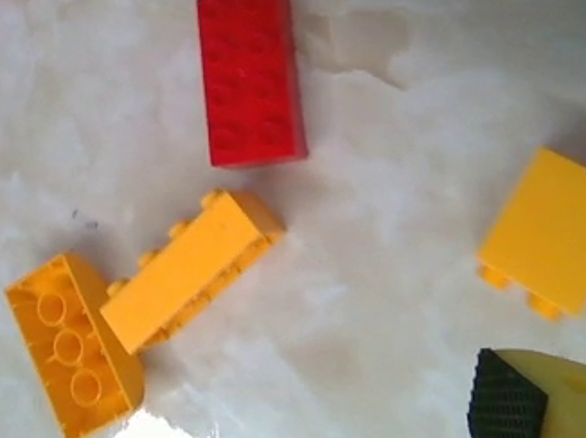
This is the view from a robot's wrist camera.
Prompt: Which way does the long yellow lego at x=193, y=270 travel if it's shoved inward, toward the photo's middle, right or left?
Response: right

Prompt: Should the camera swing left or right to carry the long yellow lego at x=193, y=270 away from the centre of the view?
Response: right

